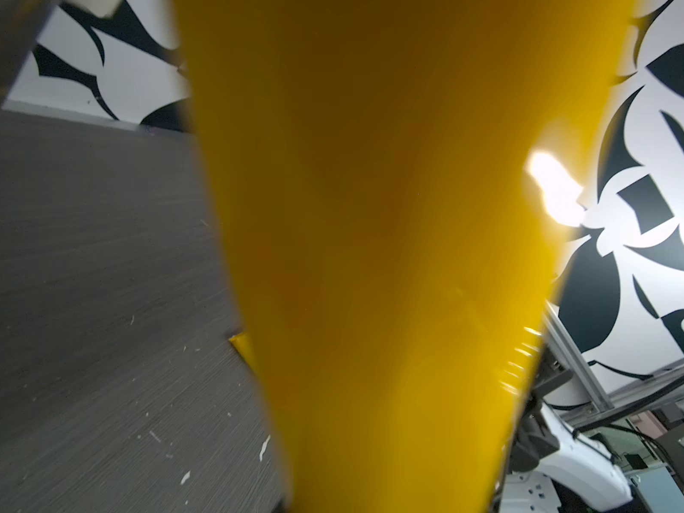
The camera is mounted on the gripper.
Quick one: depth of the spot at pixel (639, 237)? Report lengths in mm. 502 mm.
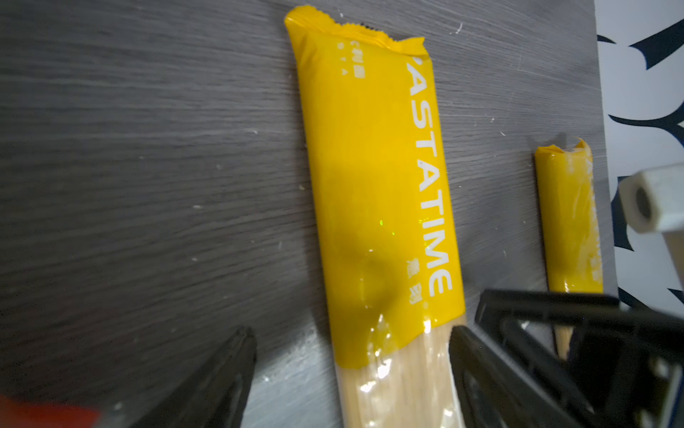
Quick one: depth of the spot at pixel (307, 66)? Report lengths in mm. 105 mm.
